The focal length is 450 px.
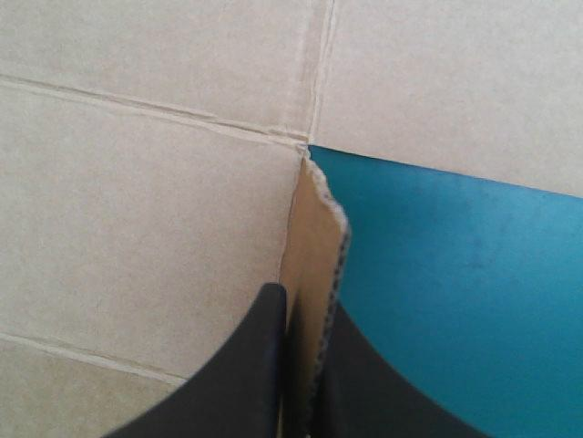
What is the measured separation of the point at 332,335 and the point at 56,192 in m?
0.14

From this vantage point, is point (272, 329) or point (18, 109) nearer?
point (272, 329)

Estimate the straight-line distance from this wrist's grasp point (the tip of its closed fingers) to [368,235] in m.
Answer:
0.06

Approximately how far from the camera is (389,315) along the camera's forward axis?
0.17 meters

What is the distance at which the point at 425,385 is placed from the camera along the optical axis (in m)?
0.18

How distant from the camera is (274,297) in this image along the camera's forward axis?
0.11m

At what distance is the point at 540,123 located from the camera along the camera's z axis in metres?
0.15

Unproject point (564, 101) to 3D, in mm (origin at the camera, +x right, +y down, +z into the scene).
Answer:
(88, -31, 146)

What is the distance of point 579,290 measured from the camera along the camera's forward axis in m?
0.16

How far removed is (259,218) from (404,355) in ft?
0.25

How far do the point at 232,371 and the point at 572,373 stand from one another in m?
0.15

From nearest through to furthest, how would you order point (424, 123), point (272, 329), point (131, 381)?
1. point (272, 329)
2. point (424, 123)
3. point (131, 381)

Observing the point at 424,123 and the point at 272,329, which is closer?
the point at 272,329

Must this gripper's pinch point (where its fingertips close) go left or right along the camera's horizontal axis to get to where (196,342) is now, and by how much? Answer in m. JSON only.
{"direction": "left", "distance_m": 0.041}

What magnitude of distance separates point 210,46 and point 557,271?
0.475ft

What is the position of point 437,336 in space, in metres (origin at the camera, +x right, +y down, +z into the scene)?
(0.056, 0.052, 0.171)

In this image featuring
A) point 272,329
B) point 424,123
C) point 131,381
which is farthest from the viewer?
point 131,381

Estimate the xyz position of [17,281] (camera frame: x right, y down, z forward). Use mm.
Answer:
(-117, 36, 195)

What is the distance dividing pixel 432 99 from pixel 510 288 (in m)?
0.07

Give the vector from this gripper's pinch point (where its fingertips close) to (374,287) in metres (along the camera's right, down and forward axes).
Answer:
(0.030, 0.002, 0.048)

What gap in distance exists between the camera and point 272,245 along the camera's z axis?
0.568 ft

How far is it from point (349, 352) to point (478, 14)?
0.379ft

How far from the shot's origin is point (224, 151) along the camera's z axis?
0.548ft

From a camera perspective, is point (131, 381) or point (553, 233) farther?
point (131, 381)

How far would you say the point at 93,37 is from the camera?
0.16 m

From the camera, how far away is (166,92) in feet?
0.54

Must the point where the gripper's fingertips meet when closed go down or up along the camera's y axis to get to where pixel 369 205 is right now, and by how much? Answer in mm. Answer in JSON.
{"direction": "up", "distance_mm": 29}
